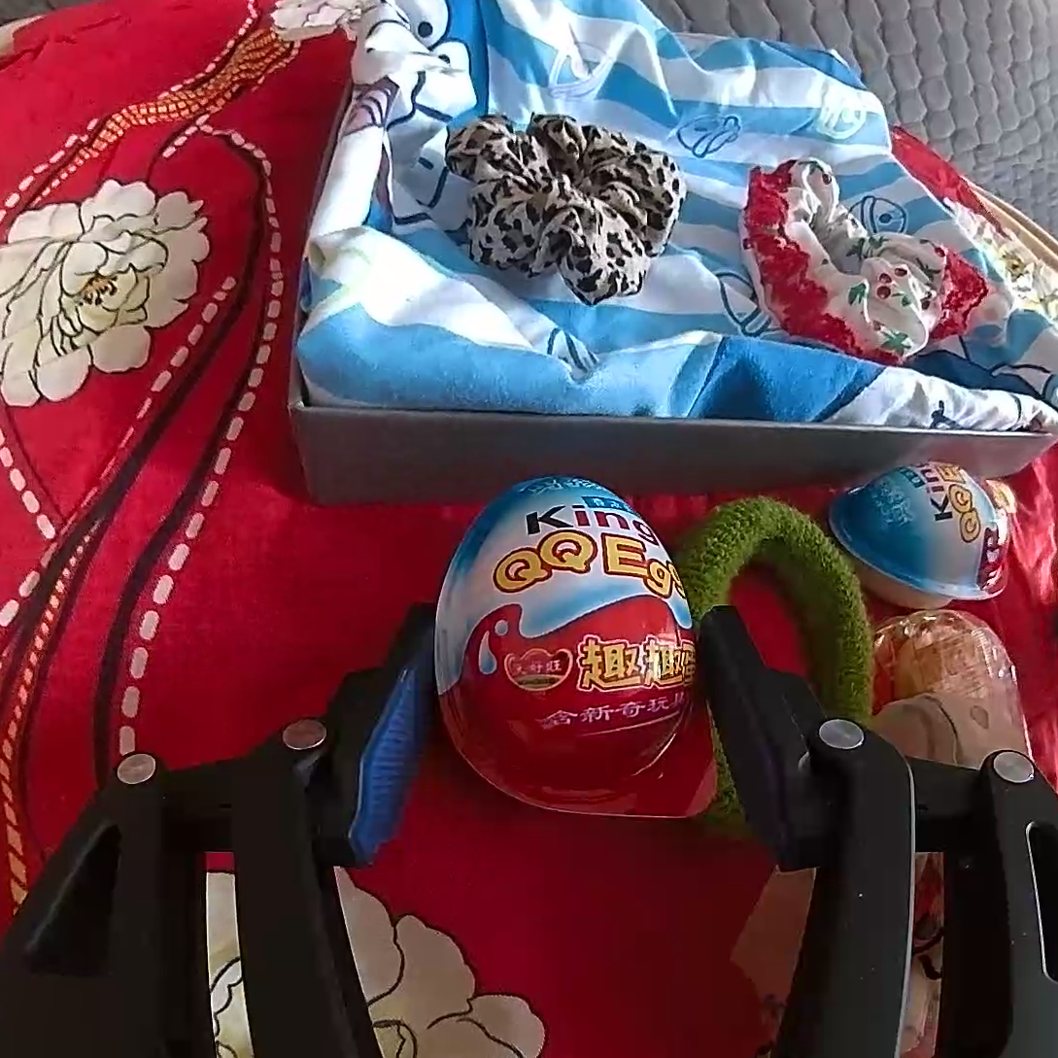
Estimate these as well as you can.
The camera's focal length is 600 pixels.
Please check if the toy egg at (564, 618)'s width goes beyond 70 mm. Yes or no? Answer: no
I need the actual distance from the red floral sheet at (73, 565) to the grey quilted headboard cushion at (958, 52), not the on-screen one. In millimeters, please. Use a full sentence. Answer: From the red floral sheet at (73, 565) to the grey quilted headboard cushion at (958, 52) it is 825 mm.
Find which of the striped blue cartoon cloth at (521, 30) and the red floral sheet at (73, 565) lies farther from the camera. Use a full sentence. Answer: Of the striped blue cartoon cloth at (521, 30) and the red floral sheet at (73, 565), the one farther from the camera is the striped blue cartoon cloth.
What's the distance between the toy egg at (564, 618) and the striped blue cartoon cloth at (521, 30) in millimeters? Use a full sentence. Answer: Taking depth into account, the toy egg at (564, 618) and the striped blue cartoon cloth at (521, 30) are 223 mm apart.
